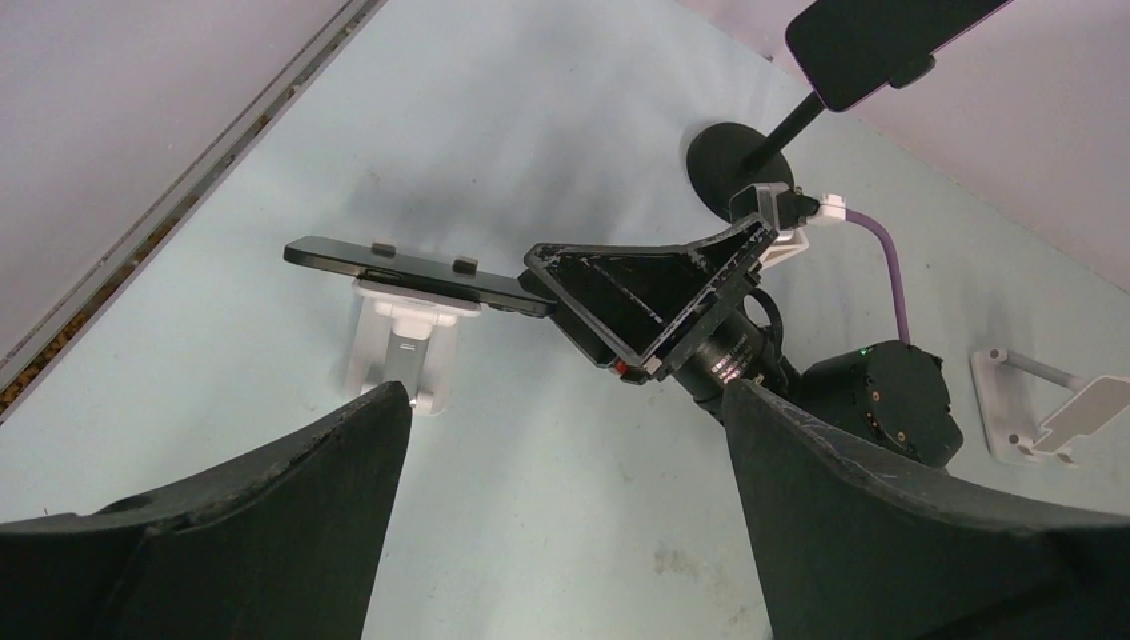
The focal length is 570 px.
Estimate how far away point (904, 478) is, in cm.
8.2
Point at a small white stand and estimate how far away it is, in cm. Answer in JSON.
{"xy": [1025, 443], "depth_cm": 51.5}
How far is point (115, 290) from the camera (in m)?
0.37
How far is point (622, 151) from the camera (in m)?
0.52
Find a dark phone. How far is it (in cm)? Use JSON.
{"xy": [857, 40], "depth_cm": 35.7}
